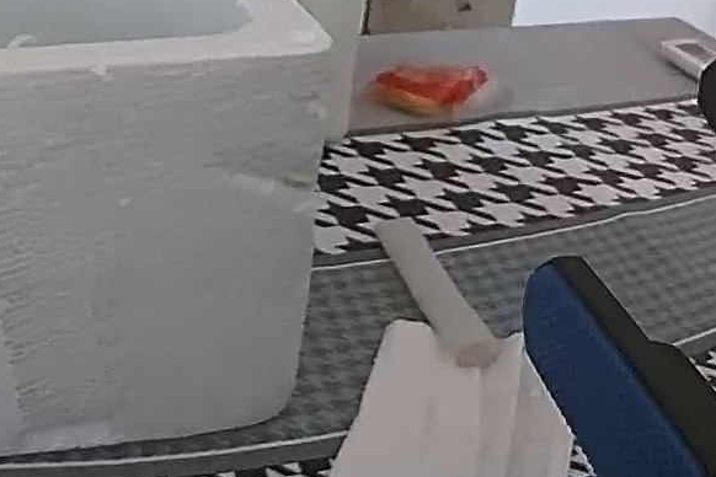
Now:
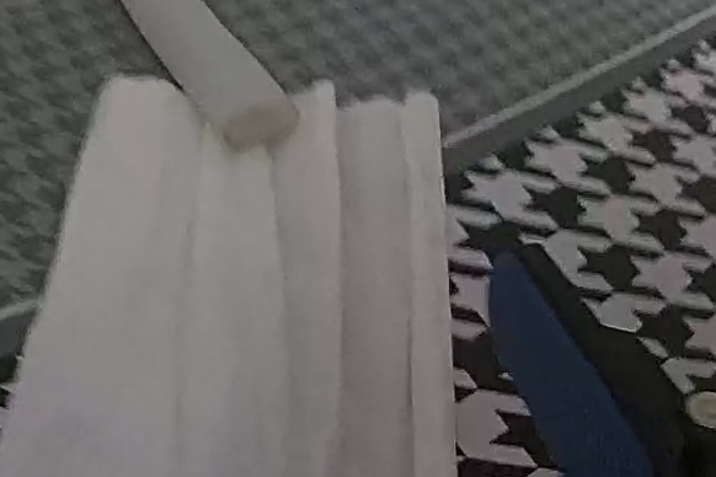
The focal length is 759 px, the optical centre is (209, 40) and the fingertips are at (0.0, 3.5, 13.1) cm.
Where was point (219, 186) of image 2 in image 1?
[451, 383]
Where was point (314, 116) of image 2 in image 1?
[510, 352]
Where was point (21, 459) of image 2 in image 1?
out of view
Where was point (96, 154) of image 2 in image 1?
[383, 360]
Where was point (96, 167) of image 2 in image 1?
[383, 366]
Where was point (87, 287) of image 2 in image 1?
[376, 425]
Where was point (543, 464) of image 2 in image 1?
out of view
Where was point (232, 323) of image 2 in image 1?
[449, 453]
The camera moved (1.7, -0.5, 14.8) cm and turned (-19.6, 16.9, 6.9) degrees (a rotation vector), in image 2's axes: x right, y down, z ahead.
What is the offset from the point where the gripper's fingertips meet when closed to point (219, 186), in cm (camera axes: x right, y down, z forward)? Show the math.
Same point in image 1: (451, 383)
Lens distortion: too large to triangulate
Depth by eye ≈ 17.5 cm
Right of the camera = (x − centre x) × depth ÷ focal length = (219 − 209) × 17.5 ÷ 759 = 0.2 cm
Down from the camera = (y − centre y) × depth ÷ focal length = (186 − 40) × 17.5 ÷ 759 = 3.4 cm
From the fingertips = (right, down, depth) − fingertips = (0.2, 3.4, 17.5) − (0.0, 3.5, 13.1) = (0.2, -0.1, 4.4) cm
Between the fingers? no
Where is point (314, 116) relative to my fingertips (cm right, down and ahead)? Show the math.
Same point in image 1: (510, 352)
Lens distortion: too large to triangulate
Depth by eye ≈ 19.3 cm
Right of the camera = (x − centre x) × depth ÷ focal length = (314 − 209) × 19.3 ÷ 759 = 2.7 cm
Down from the camera = (y − centre y) × depth ÷ focal length = (116 − 40) × 19.3 ÷ 759 = 1.9 cm
From the fingertips = (right, down, depth) − fingertips = (2.7, 1.9, 19.3) − (0.0, 3.5, 13.1) = (2.7, -1.6, 6.2) cm
Between the fingers? no
